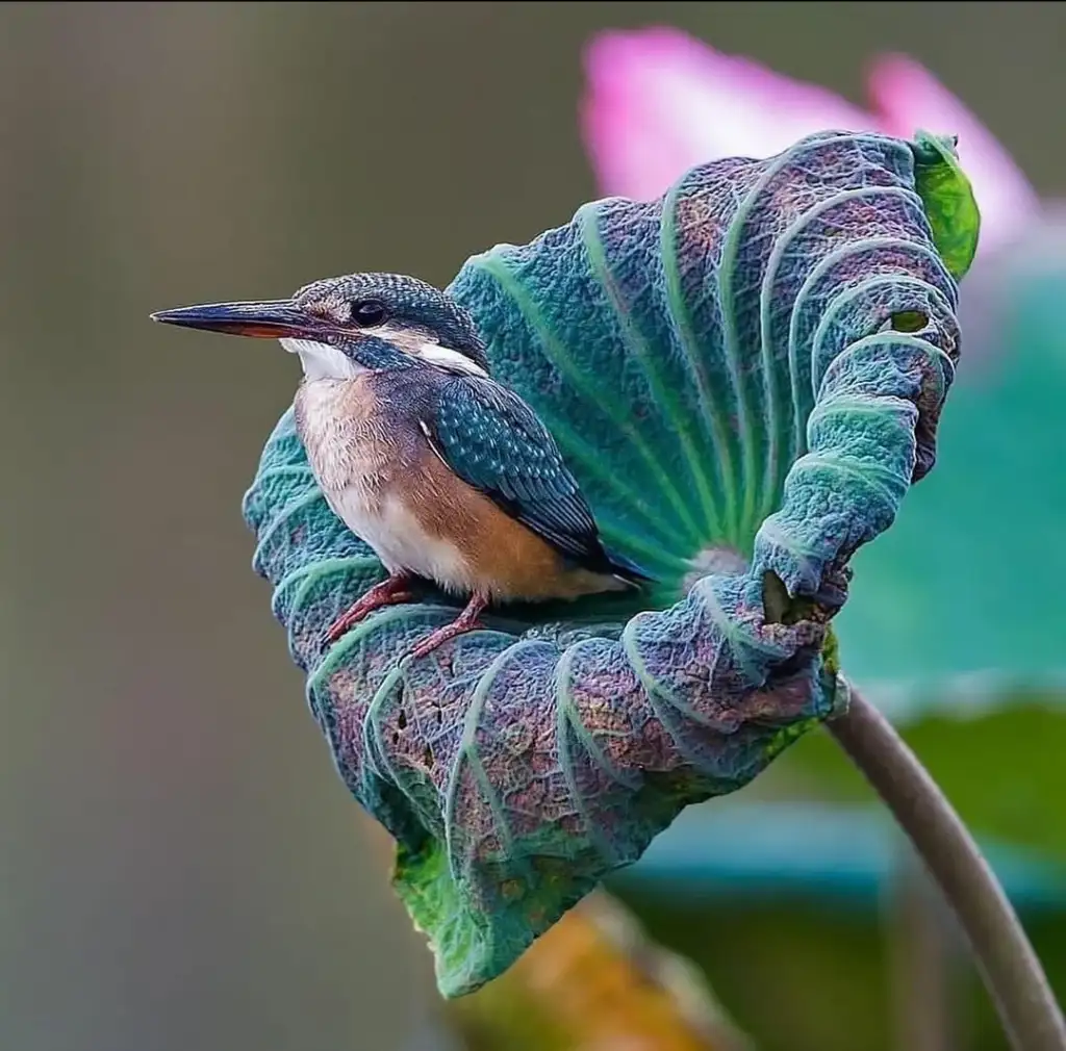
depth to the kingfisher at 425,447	532 millimetres.
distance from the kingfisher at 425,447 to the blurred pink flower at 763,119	247 millimetres.
